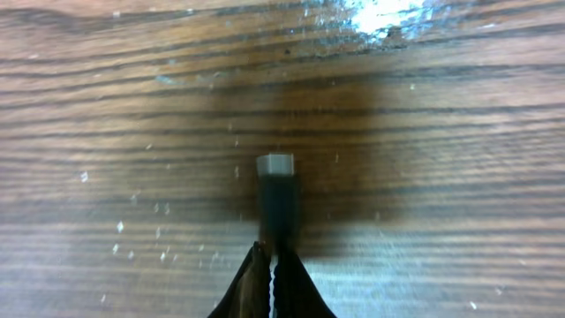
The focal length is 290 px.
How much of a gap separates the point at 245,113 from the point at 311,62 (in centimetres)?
2.5

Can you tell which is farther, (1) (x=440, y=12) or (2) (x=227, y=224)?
(2) (x=227, y=224)

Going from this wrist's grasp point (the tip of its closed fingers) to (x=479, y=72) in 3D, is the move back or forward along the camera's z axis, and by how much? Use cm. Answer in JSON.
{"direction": "back", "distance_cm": 1.7}

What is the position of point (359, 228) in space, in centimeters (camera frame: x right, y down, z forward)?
(2.7, 2.4, 9.5)

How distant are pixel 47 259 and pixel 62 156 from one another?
49 mm

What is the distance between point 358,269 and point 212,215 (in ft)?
0.18

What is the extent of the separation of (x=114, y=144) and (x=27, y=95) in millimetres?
36

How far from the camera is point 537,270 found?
0.295 ft

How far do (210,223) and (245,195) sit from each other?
18 mm

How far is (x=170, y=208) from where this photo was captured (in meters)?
0.10

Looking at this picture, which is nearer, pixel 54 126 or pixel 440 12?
pixel 440 12

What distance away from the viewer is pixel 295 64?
0.278 feet

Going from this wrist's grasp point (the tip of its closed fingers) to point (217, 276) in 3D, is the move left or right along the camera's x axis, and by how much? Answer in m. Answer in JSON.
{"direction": "left", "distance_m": 0.024}

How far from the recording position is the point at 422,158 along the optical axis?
86 millimetres

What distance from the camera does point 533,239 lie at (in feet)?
0.29

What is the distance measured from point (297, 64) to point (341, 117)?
0.067ft

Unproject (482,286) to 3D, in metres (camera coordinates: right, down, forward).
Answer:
(0.067, 0.043, 0.094)

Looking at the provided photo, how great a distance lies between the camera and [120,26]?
0.09 metres

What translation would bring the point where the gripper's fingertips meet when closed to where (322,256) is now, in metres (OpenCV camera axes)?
(0.015, 0.000, 0.005)

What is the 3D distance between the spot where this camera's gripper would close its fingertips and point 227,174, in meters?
0.03

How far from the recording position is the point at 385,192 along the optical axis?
0.297 feet

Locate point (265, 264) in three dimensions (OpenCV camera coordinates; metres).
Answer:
(-0.004, 0.030, 0.079)

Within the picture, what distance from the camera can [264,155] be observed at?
9.3 centimetres

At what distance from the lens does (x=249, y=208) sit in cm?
9.9
